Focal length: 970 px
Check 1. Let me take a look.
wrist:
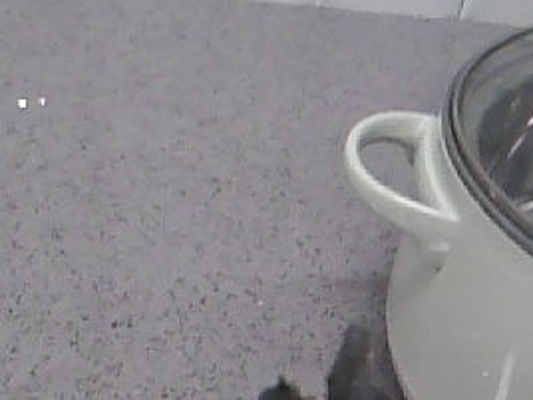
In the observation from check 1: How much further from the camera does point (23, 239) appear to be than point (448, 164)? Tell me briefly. About 147 mm.
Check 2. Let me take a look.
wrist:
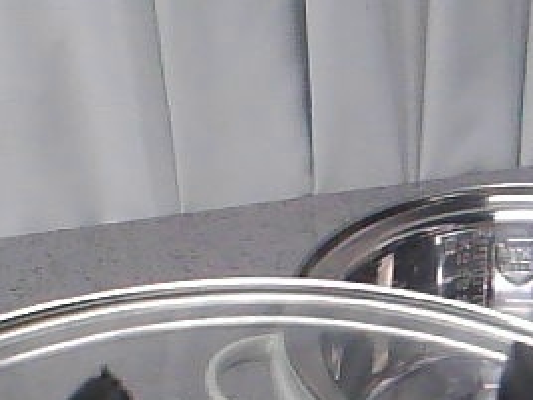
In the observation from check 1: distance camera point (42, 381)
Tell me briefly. About 421 mm.
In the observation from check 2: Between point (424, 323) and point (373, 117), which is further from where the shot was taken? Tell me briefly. Point (373, 117) sits farther back.
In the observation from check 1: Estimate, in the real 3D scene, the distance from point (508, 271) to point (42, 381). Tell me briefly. That's roughly 211 mm.
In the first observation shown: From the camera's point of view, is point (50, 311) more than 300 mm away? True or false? True.
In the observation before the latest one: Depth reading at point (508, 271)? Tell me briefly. Approximately 315 mm.
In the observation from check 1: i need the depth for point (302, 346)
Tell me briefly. Around 448 mm.
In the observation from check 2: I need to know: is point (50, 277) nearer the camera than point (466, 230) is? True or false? False.
